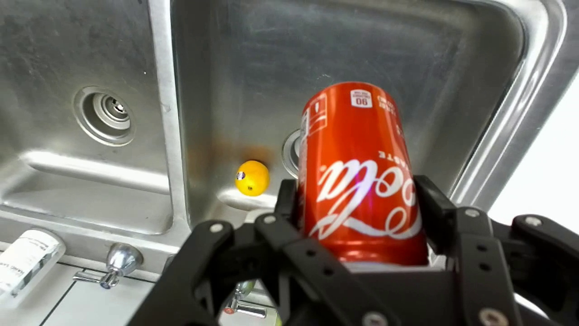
Tell me: the red can or the fruit, which is nearer the camera? the red can
the red can how wide 2.0 in
At what distance from the camera does the sink appear? 16.4 in
